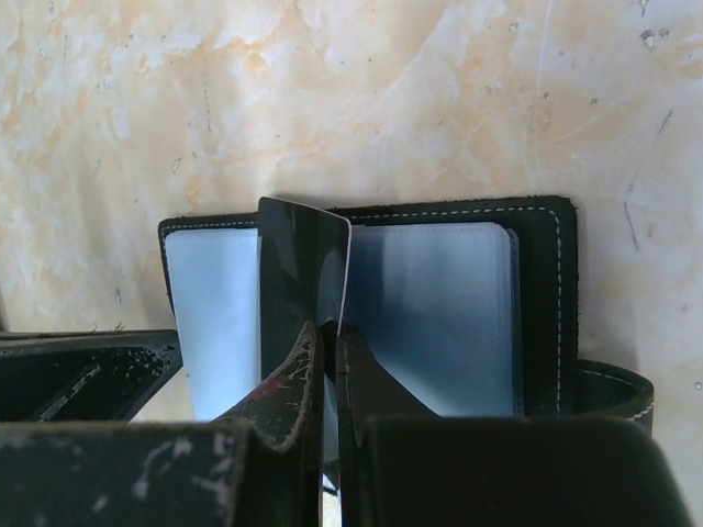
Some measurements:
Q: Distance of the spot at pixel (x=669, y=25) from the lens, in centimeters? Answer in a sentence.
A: The distance between the lens and the spot at pixel (x=669, y=25) is 9.7 cm.
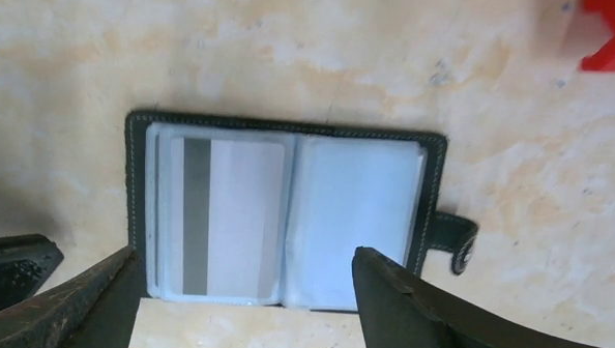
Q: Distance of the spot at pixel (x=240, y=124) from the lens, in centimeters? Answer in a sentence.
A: The distance between the lens and the spot at pixel (x=240, y=124) is 21.5 cm.
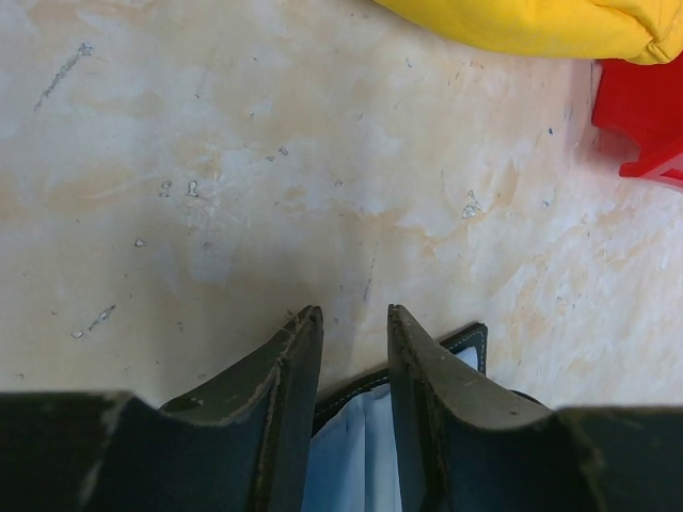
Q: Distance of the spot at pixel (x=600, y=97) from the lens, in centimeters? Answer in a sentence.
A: The distance between the lens and the spot at pixel (x=600, y=97) is 22.5 cm.
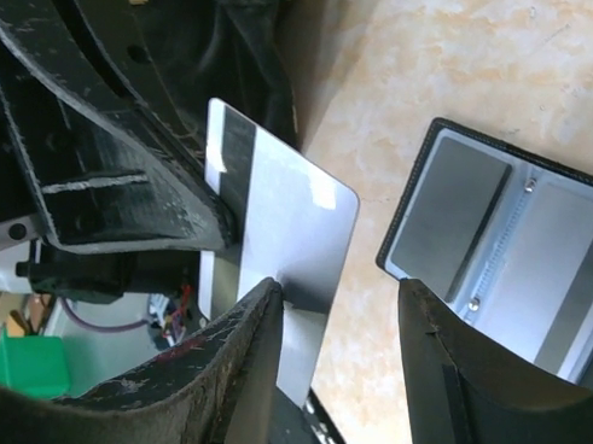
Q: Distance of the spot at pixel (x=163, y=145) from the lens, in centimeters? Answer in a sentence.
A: The distance between the lens and the spot at pixel (x=163, y=145) is 16.6 cm.
